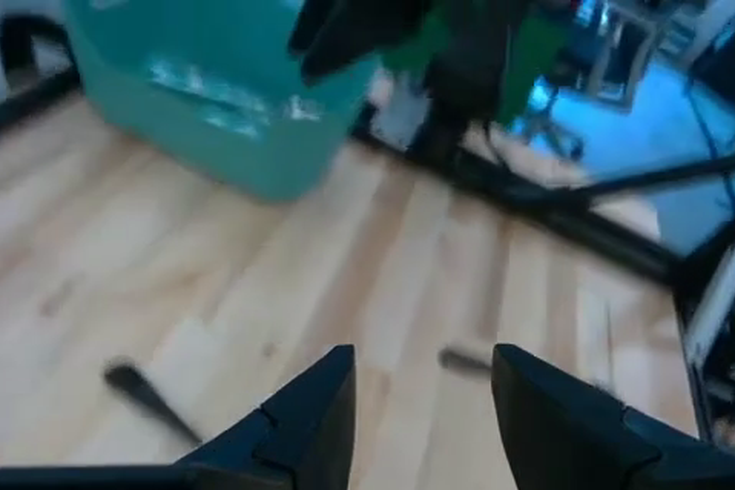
Work out how much the end effector should move sideways and vertically to point at the black spoon near (x=126, y=381).
1. 186 mm right, 127 mm down
2. 186 mm left, 127 mm down
3. 186 mm left, 127 mm up
4. 186 mm right, 127 mm up
Answer:
2
